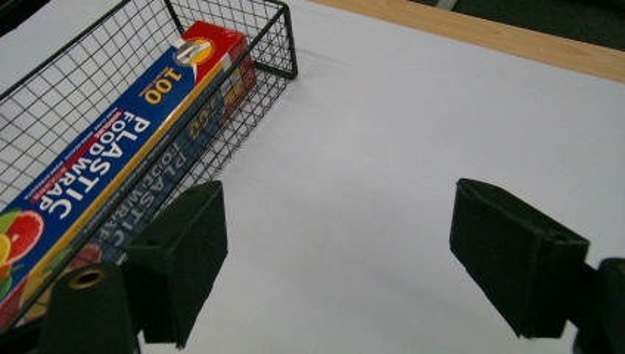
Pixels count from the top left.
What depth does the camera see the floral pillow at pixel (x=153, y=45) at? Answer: no floral pillow visible
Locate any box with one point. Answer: (x=118, y=140)
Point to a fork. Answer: fork not found
